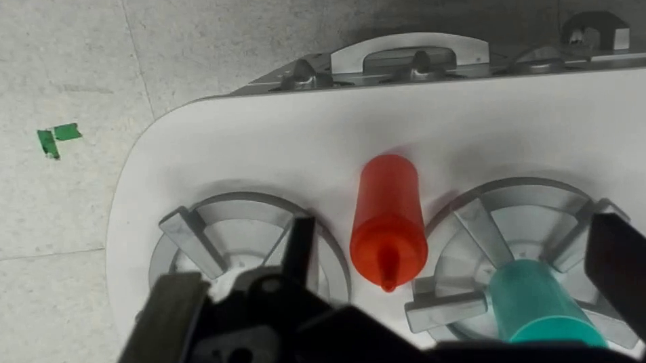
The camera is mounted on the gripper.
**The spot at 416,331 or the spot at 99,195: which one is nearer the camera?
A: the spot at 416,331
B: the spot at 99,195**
A

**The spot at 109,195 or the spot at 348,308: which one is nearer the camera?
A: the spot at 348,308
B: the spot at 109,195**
A

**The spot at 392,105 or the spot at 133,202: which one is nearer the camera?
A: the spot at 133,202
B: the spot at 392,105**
B

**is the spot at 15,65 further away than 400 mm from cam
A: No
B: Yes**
B

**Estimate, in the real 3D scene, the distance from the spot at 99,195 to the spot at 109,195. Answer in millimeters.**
18 mm

